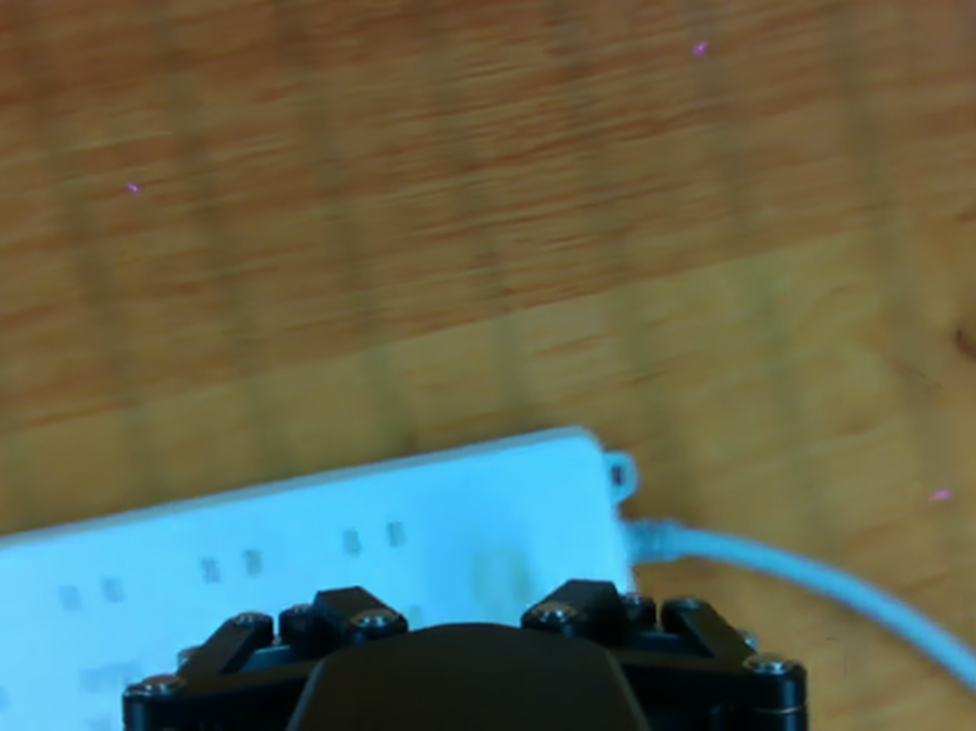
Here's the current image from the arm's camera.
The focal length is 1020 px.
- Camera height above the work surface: 31.3 centimetres
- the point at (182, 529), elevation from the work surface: 2.7 centimetres
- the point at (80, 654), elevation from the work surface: 2.8 centimetres
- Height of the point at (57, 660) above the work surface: 2.8 centimetres
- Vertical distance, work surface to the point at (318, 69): 0.0 centimetres
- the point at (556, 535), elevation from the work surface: 2.8 centimetres
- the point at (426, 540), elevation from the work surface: 2.8 centimetres
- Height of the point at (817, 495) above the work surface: 0.0 centimetres
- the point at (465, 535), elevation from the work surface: 2.8 centimetres
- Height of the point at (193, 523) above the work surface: 2.7 centimetres
